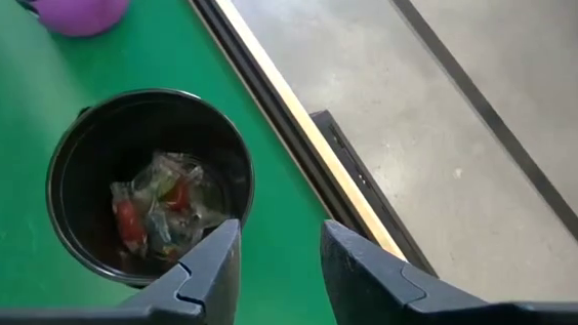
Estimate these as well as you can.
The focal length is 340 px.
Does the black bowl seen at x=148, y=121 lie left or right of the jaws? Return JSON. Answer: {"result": "left"}
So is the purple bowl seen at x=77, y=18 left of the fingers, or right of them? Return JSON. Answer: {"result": "left"}
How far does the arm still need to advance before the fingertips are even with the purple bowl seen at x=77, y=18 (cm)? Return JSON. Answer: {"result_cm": 29.1}
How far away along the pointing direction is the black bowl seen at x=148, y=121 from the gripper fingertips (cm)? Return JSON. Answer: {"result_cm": 19.1}
